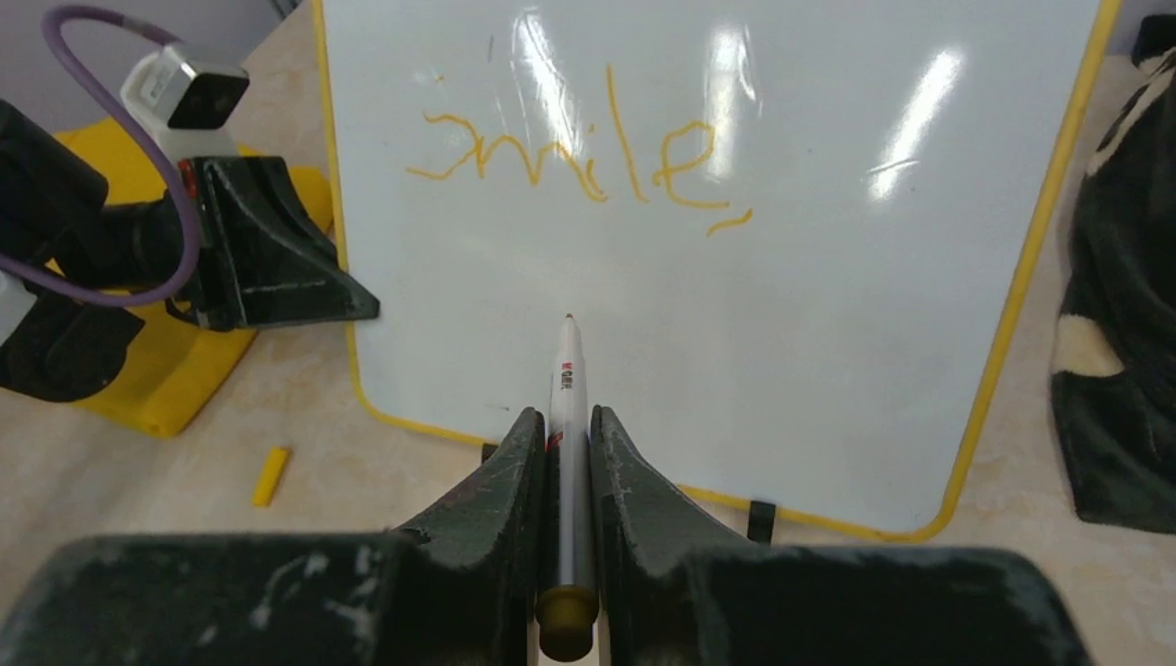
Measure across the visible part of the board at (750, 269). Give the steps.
Physical span: about 34.4 cm
Opposite edges: (350, 269), (1031, 269)
Span in pixels = 1031 - 350 = 681 px
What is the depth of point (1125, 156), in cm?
40.1
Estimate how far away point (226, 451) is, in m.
0.43
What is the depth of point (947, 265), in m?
0.25
